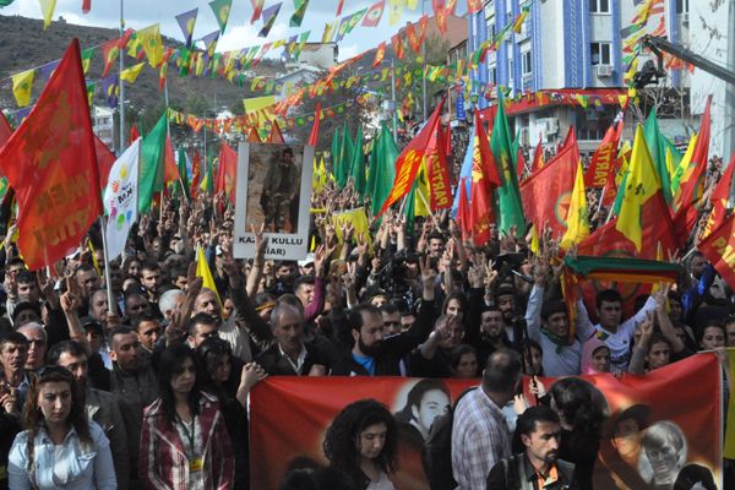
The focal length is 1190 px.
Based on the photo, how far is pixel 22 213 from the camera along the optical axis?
754 centimetres

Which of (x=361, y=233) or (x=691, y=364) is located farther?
(x=361, y=233)

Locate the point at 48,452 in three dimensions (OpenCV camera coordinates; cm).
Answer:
(-132, 86, 493)

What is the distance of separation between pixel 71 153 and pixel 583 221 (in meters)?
5.93

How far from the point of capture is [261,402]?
592 centimetres

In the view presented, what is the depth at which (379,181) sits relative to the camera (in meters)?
17.7

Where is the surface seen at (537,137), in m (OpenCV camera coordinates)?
(7.15, -4.52, 50.16)

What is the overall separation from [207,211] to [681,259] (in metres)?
9.43

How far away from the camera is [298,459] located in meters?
5.93

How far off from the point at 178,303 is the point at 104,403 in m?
2.07

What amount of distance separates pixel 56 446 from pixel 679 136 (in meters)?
37.1

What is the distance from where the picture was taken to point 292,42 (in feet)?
63.1

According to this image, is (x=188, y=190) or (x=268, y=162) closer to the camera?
(x=268, y=162)

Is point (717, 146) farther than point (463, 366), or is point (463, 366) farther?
point (717, 146)

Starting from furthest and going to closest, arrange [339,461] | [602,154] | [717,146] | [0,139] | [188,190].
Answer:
1. [717,146]
2. [188,190]
3. [602,154]
4. [0,139]
5. [339,461]

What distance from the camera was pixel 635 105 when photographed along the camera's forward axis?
28.1 metres

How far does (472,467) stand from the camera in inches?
199

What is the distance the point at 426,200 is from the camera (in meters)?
14.6

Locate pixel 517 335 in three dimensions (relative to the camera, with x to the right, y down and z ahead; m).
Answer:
(0.95, 0.57, 7.53)

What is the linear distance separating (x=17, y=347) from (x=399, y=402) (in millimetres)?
1936

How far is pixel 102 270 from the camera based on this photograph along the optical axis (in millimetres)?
10766

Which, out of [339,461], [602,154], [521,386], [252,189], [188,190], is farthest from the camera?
[188,190]

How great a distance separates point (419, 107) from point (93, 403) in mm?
66951
